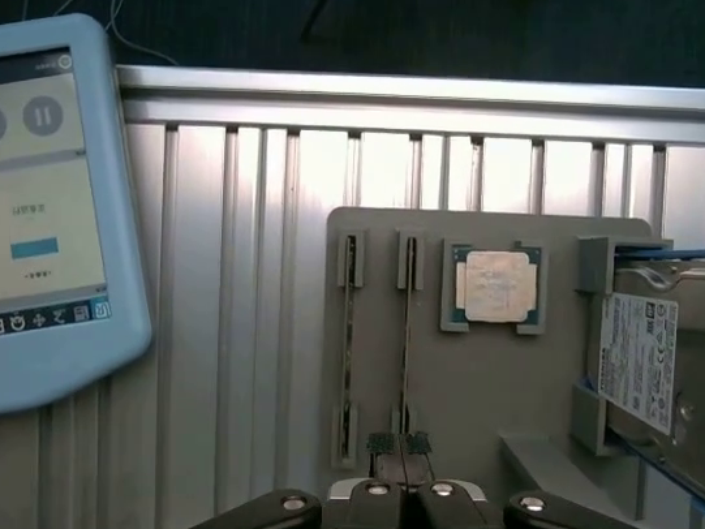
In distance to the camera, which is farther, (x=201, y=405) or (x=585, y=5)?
(x=585, y=5)

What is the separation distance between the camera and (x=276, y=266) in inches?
13.26

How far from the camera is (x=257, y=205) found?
0.338 m

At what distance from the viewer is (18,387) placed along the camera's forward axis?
302 mm

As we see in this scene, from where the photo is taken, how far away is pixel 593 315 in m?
0.314

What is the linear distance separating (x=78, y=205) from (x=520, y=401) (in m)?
0.298

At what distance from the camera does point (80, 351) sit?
30.4 centimetres

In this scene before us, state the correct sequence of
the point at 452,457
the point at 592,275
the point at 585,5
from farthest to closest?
the point at 585,5
the point at 452,457
the point at 592,275

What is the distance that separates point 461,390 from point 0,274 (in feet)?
0.957

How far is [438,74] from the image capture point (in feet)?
3.726

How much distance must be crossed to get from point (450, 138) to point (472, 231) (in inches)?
2.48

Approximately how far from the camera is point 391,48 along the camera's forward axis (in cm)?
114.1

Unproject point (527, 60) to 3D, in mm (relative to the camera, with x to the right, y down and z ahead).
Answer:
(388, -452, 1131)

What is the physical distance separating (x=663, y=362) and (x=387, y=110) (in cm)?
21.7

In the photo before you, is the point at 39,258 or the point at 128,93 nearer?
the point at 39,258

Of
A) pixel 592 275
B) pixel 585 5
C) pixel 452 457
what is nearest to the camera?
pixel 592 275

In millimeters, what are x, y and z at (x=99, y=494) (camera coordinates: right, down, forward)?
(-169, 154, 340)

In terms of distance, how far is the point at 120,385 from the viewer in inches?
13.34

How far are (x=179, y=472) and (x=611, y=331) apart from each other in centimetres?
28.6

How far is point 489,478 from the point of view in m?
0.326

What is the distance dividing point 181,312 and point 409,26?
3.306 ft

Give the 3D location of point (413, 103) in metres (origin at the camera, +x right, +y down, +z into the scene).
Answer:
(0.040, -0.105, 0.336)

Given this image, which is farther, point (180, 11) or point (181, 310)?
point (180, 11)
